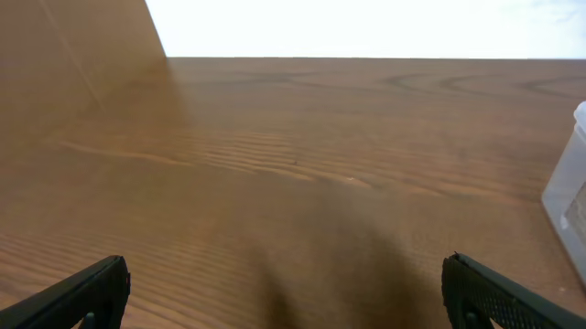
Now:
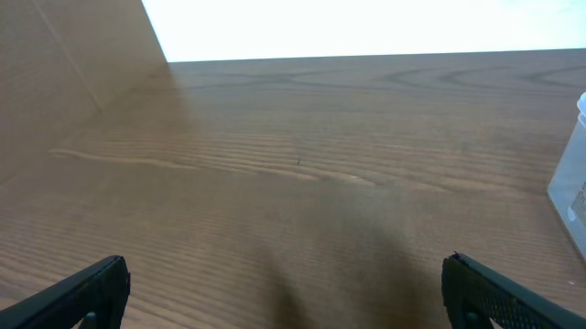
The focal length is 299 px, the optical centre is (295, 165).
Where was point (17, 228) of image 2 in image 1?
[8, 219]
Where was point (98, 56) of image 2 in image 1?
[96, 48]
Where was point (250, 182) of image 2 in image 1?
[247, 180]
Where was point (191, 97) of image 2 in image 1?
[190, 93]
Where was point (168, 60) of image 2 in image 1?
[168, 55]
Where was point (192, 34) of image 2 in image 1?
[193, 30]
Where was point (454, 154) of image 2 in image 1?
[451, 160]
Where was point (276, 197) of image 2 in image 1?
[273, 197]
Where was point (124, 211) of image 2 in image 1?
[118, 205]
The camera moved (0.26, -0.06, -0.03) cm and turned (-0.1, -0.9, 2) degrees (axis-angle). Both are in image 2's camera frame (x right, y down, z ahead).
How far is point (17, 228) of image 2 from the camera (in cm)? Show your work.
In image 1: (8, 219)
Lens distortion: small
Without the rotation = (8, 219) rotated by (0.1, 0.9, -2) degrees = (19, 227)
Disparity in x = 19 - 17 = 2 px, too small to triangulate
Depth: about 35.2 cm
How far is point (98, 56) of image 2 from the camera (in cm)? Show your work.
In image 1: (96, 48)
Lens distortion: small
Without the rotation = (96, 48) rotated by (0.1, 0.9, -2) degrees = (99, 55)
Disparity in x = 99 - 98 = 1 px, too small to triangulate
Depth: about 55.0 cm
